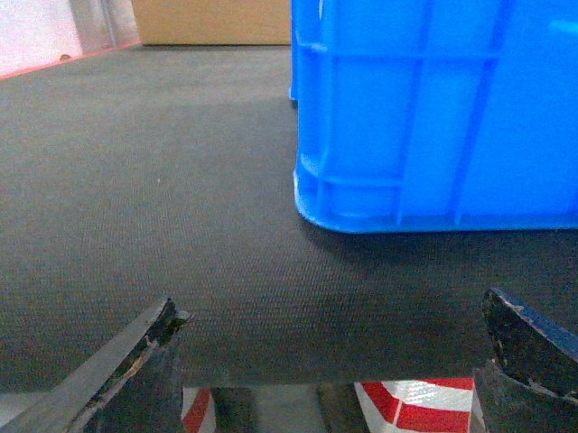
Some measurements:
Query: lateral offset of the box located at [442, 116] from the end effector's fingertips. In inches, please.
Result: 2.3 inches to the right
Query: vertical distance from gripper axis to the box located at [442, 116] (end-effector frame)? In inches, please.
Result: 1.1 inches up
